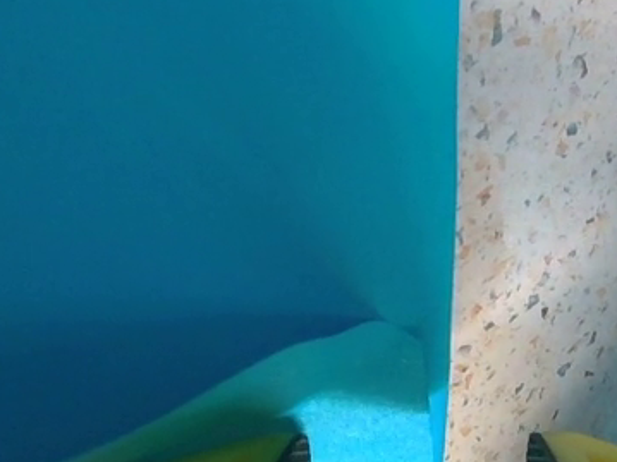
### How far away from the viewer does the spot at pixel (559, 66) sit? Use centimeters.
Estimated at 9.8 centimeters.

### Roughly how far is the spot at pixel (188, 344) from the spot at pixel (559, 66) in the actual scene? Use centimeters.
~6.7 centimeters

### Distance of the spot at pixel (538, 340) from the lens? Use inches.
Looks like 4.9 inches.

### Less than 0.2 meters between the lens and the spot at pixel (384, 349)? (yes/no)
Yes.

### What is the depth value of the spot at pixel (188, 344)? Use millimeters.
Approximately 75 millimeters.

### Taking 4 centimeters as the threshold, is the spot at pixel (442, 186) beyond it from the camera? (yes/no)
Yes.

